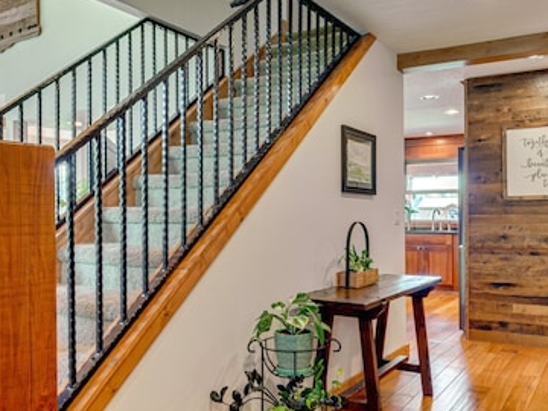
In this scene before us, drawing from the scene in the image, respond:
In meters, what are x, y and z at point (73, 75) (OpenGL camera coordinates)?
(-1.23, 0.80, -3.45)

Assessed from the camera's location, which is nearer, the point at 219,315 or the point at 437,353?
the point at 219,315

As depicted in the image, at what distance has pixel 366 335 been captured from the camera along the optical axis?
2.78m

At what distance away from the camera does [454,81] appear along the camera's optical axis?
521 cm

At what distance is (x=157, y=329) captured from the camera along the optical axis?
2015 mm

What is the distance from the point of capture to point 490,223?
491cm

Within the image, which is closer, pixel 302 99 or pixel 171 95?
pixel 302 99

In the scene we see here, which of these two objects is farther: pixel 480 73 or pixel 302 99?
pixel 480 73

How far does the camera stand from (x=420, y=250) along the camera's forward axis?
26.9ft

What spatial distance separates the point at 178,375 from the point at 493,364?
2936 millimetres

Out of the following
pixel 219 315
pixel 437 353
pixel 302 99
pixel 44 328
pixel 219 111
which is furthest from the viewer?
pixel 437 353

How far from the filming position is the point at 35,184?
5.06ft

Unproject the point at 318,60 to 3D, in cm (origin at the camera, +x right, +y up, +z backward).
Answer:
(28, 88, -340)

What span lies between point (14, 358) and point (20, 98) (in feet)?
6.09

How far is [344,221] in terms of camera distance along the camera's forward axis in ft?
11.4

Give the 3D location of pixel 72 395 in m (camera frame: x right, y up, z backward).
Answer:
(-0.64, -0.61, -1.76)

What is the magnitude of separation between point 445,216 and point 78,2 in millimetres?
6359

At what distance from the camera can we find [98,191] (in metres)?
1.88

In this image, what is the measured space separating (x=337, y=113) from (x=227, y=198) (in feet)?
3.90

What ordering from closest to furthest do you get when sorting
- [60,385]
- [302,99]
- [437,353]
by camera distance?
[60,385]
[302,99]
[437,353]

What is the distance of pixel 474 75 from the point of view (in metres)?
4.92

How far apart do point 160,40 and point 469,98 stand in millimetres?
2757

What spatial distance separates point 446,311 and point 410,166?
3.30 m
